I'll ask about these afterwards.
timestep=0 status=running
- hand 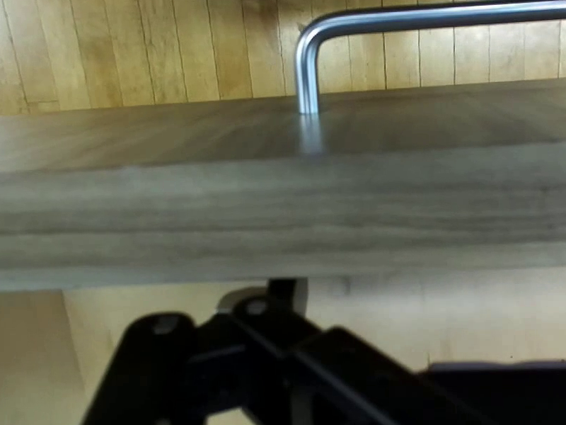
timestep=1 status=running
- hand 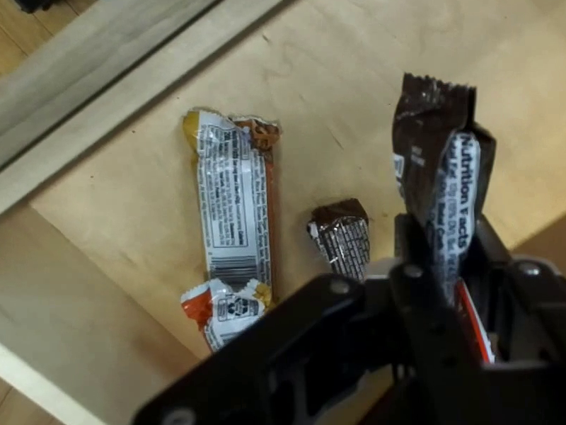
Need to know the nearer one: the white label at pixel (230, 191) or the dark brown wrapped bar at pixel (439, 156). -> dark brown wrapped bar
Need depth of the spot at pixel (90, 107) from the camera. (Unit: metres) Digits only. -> 0.191
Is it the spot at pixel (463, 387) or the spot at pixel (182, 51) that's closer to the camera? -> spot at pixel (463, 387)
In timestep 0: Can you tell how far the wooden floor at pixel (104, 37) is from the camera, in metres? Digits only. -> 0.920
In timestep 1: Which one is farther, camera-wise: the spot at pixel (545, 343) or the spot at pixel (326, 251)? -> spot at pixel (326, 251)
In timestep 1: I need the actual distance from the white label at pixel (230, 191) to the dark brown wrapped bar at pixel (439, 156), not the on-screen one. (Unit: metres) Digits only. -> 0.166
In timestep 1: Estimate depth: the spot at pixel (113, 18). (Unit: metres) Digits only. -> 0.167
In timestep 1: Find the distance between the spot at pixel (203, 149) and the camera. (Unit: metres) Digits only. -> 0.279
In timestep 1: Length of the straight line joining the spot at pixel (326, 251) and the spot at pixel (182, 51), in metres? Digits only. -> 0.151
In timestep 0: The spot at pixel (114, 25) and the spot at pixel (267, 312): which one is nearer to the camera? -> spot at pixel (267, 312)
